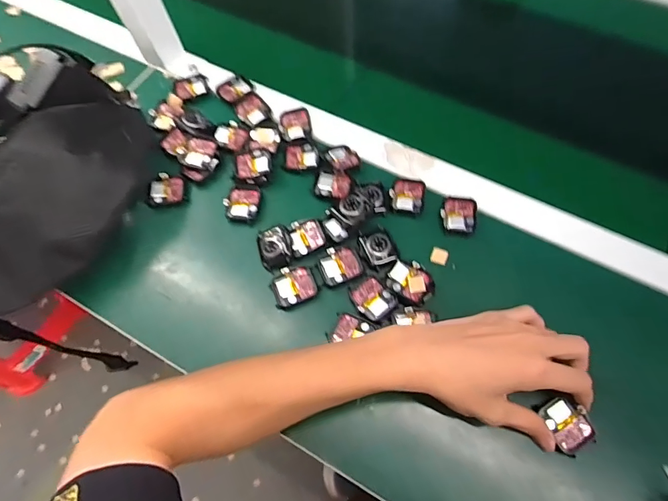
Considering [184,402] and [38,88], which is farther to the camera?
[38,88]

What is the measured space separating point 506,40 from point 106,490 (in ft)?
3.314

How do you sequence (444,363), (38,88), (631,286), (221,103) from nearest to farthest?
(444,363) → (631,286) → (38,88) → (221,103)

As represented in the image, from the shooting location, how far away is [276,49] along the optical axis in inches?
23.57

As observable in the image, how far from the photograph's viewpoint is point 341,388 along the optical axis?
1.160 feet

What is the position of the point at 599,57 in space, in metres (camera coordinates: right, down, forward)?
(0.438, -0.319, 0.688)

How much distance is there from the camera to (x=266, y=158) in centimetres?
50.2

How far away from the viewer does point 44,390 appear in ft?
3.834

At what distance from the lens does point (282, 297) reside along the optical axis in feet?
1.431

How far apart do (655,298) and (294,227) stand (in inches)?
14.49

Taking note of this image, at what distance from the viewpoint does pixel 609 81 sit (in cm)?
69.0

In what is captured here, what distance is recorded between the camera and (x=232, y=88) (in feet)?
1.847

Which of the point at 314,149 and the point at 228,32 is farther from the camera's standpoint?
the point at 228,32

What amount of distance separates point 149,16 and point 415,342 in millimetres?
499

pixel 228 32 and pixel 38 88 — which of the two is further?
pixel 228 32

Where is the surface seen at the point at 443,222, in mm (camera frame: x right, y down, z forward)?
(118, -30, 456)

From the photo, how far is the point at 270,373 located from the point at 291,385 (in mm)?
22

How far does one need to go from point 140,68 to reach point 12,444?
3.446ft

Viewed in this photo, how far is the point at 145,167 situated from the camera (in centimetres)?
50.4

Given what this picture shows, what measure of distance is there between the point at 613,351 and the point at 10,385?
1310mm

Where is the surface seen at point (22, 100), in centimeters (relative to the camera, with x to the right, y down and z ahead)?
(-33.6, -16.3, 48.6)

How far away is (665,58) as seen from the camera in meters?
0.579

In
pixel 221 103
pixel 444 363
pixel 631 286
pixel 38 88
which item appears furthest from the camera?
pixel 221 103
